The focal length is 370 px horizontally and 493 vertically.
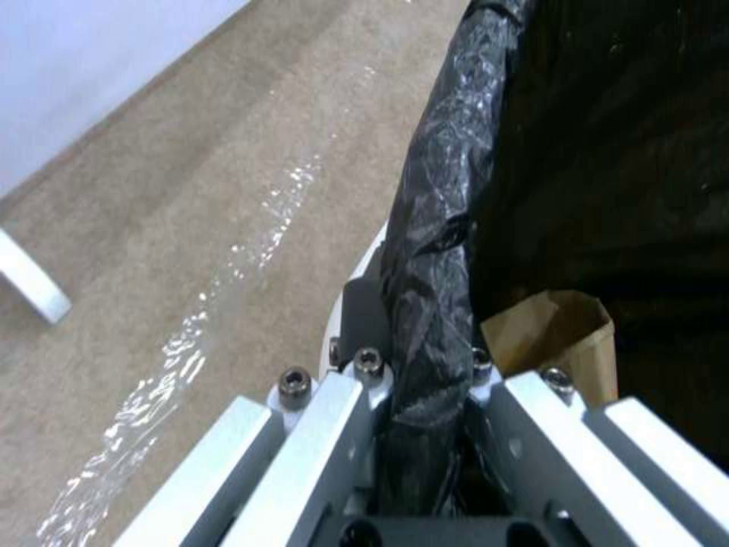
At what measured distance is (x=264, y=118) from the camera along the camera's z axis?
613 mm

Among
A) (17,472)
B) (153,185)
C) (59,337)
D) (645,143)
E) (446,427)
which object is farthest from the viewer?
(153,185)

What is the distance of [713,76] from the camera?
0.561 feet

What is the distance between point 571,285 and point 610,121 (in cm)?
8.6

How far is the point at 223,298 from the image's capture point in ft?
1.56

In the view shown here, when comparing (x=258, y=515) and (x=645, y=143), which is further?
(x=645, y=143)

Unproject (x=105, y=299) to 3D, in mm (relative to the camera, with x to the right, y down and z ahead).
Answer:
(-312, 24, 443)

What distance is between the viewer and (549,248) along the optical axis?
0.795ft

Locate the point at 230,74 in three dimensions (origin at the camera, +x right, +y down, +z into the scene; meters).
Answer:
(-0.232, -0.258, 0.639)

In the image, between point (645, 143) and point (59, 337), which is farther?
point (59, 337)

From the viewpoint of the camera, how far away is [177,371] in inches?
16.83

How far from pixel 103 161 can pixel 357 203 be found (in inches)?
14.34

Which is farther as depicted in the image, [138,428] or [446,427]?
[138,428]

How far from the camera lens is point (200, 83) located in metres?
0.61

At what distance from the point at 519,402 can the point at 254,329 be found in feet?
1.39

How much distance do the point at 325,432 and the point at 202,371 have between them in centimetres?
40.6

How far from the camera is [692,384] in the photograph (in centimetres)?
21.3

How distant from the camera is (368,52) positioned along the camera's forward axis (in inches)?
29.09

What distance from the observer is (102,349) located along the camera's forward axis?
42.0 centimetres

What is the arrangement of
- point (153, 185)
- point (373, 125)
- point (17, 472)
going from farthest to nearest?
point (373, 125) → point (153, 185) → point (17, 472)

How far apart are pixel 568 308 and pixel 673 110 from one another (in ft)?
0.35

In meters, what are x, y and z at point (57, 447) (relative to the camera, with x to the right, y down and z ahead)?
(-0.314, 0.134, 0.374)

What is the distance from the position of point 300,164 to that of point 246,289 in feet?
0.61
